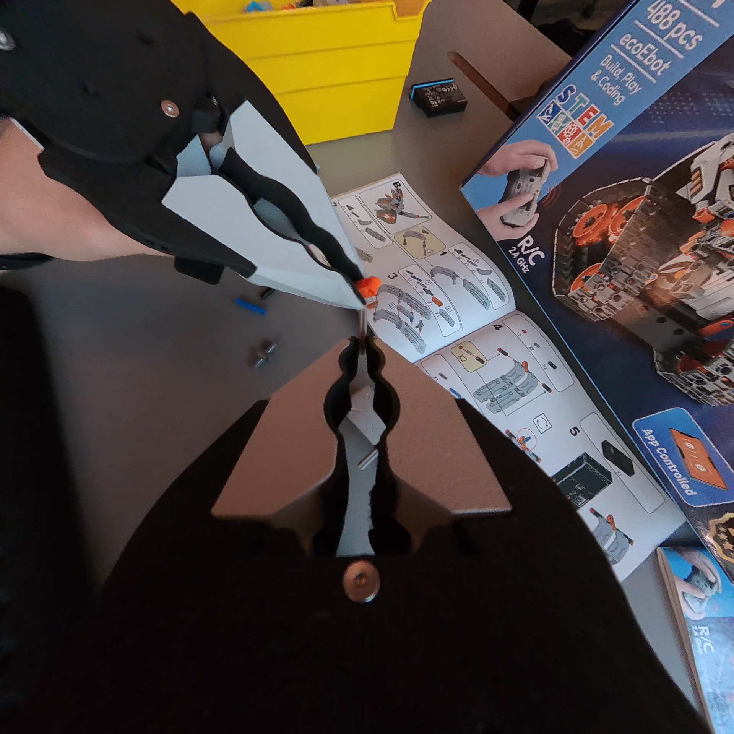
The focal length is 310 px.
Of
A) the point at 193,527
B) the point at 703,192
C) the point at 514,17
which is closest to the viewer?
the point at 193,527

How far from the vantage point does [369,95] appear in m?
0.29

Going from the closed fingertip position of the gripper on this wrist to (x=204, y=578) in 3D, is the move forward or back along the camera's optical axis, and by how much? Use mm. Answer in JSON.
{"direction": "back", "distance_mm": 99}

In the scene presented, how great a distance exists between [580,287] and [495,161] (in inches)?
4.80

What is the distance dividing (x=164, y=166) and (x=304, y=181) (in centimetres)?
5.8

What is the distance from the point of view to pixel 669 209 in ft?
0.58

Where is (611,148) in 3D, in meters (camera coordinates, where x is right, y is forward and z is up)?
(0.153, 0.193, 0.137)

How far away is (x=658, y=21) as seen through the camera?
6.96 inches

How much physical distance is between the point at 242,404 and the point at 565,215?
257mm

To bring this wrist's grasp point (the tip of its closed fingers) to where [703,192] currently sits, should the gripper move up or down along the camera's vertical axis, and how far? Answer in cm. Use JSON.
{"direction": "up", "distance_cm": 8.2}

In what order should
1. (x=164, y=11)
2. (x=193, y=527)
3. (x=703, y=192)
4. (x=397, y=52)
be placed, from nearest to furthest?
(x=193, y=527) → (x=164, y=11) → (x=703, y=192) → (x=397, y=52)

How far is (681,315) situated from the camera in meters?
0.17

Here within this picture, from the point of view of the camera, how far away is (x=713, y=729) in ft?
0.55

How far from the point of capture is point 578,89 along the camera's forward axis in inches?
8.04

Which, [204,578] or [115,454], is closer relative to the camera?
[204,578]

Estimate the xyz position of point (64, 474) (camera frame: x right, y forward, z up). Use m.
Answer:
(-0.179, 0.182, -0.064)

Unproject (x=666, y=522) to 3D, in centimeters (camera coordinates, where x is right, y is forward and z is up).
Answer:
(20.1, 20.6, -10.4)

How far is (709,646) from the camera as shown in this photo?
180 millimetres

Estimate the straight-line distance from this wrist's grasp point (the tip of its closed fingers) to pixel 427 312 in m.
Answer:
0.10

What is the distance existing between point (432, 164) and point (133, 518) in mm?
392

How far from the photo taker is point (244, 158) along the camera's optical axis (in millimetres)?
134

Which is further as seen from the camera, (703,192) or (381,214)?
(381,214)

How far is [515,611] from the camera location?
0.05m

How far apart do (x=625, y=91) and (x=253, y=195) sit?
232 millimetres

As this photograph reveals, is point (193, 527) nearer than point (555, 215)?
Yes

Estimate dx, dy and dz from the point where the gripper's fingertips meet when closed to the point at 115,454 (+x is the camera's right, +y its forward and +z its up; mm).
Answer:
(-156, 40, -68)
